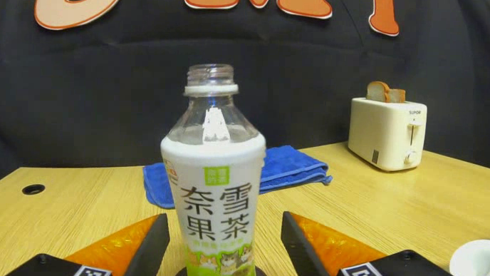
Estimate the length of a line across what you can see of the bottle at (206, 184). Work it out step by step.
Physical span ≈ 4.8 cm
Edge pixels: (169, 184), (258, 184)
Span in the image = 258 - 169 = 89 px
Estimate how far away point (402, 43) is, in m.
0.578
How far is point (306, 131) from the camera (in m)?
0.589
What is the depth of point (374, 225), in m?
0.238
